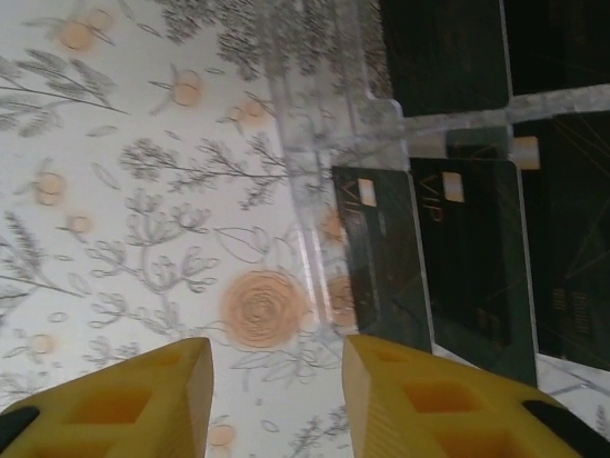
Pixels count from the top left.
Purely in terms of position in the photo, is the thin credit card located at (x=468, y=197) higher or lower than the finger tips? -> The thin credit card located at (x=468, y=197) is higher in the photo.
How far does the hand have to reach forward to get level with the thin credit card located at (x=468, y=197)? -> Close to 72 mm.
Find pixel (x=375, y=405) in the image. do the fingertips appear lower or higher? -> The fingertips are higher in the image.
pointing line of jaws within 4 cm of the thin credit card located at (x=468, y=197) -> no
